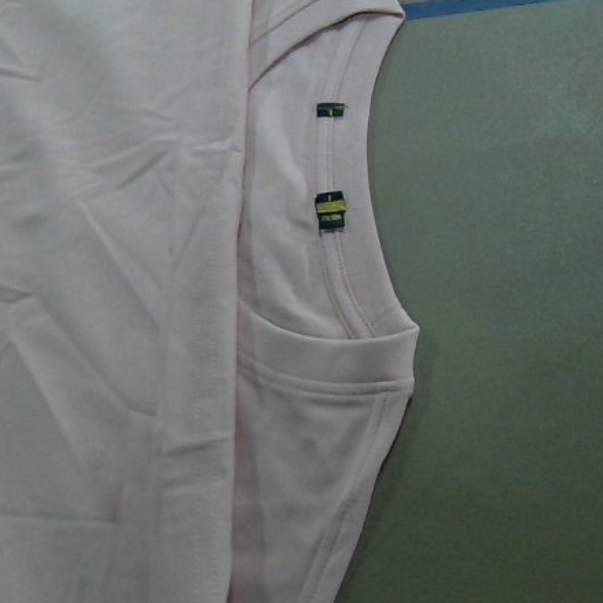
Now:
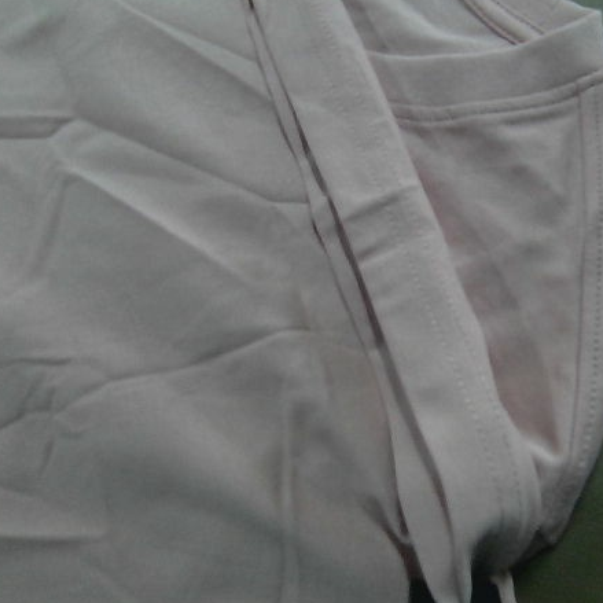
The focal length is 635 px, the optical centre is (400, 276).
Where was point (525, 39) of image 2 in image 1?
[355, 333]
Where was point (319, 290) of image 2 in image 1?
[133, 492]
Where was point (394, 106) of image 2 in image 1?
[243, 358]
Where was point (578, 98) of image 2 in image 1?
[374, 397]
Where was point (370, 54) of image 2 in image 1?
[241, 310]
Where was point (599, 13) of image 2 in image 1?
[418, 329]
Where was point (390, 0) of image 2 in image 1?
[273, 269]
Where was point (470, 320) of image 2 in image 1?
[223, 556]
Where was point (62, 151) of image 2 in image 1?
[14, 320]
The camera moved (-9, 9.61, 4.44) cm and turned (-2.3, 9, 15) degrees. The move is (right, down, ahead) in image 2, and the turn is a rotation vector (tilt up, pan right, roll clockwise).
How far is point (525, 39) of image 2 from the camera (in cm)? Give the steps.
Same point in image 1: (355, 333)
Lens distortion: small
Without the rotation = (355, 333) rotated by (2.3, -9, -15) degrees = (268, 332)
Shift in y = 332 - 39 = 293 px
Pixels from centre = 332 - 276 = 56 px
Depth = (focal length * move down - pixels from centre * move ahead) / shift = (635 * 9.61 - 56 * 4.44) / 293 = (6102.35 - 248.64) / 293 = 5853.71 / 293 = 20.0 cm
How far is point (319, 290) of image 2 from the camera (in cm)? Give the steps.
Same point in image 1: (133, 492)
Lens distortion: small
Without the rotation = (133, 492) rotated by (2.3, -9, -15) degrees = (81, 558)
Shift in y = 558 - 290 = 268 px
Pixels from centre = 558 - 276 = 282 px
Depth = (focal length * move down - pixels from centre * move ahead) / shift = (635 * 9.61 - 282 * 4.44) / 268 = (6102.35 - 1252.08) / 268 = 4850.27 / 268 = 18.1 cm
